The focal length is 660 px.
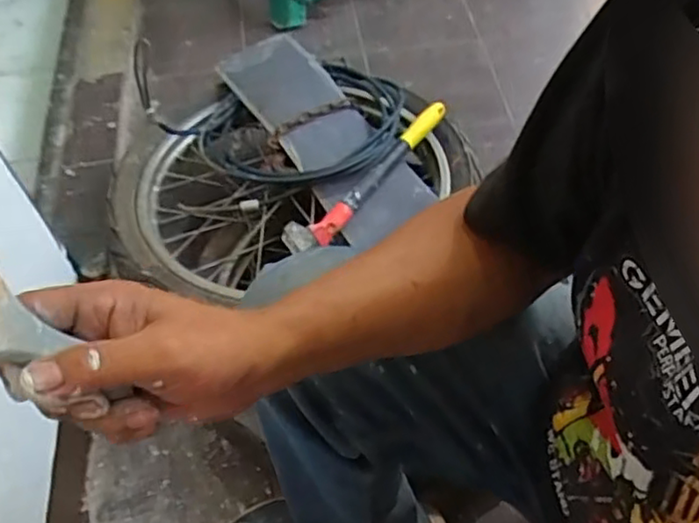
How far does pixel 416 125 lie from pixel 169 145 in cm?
39.0

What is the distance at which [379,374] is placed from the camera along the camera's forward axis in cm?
44.9

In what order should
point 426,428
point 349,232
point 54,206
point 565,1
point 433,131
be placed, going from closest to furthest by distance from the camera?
point 426,428 → point 349,232 → point 433,131 → point 54,206 → point 565,1

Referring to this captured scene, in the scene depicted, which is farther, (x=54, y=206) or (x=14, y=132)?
(x=14, y=132)

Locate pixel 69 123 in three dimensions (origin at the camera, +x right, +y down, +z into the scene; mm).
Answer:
(-557, -275, 1307)

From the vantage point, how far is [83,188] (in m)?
1.18

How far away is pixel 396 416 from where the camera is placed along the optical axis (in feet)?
1.52

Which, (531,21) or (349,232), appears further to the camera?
(531,21)

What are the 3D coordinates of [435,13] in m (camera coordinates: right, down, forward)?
(0.189, -0.541, 1.434)

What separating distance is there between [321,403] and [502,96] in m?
0.97

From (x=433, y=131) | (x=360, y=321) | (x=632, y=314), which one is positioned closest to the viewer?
(x=632, y=314)

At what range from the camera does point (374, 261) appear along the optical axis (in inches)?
16.32

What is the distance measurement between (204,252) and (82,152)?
1.325 ft

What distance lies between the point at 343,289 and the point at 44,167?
1.04 metres

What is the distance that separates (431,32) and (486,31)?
118 millimetres

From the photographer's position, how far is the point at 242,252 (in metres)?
0.95

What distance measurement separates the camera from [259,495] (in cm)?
85.4

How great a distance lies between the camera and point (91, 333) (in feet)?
1.04

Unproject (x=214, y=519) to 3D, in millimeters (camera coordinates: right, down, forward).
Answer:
(-173, 331, 843)

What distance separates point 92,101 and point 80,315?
1.09 metres

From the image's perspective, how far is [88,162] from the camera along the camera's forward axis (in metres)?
1.21

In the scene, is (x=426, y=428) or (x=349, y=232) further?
(x=349, y=232)

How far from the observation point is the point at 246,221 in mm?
996
